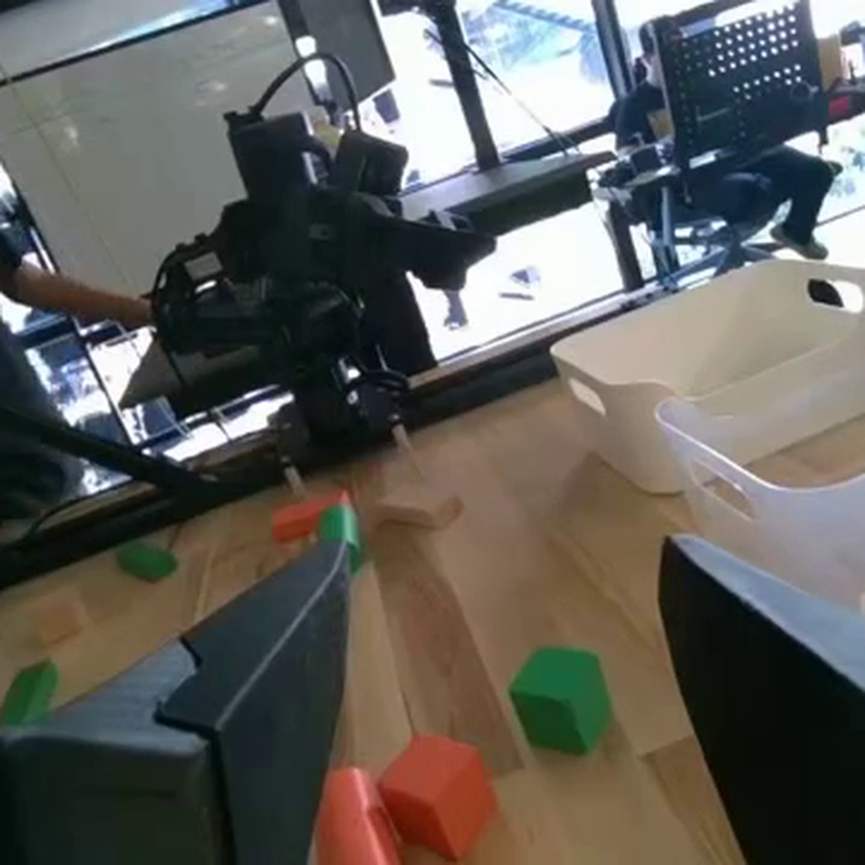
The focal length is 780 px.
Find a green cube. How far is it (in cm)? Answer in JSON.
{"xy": [561, 700], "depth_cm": 31.5}
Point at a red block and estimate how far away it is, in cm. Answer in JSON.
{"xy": [438, 794], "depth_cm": 29.0}
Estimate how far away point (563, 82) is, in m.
3.216
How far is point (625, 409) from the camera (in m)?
0.468
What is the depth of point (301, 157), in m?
0.588
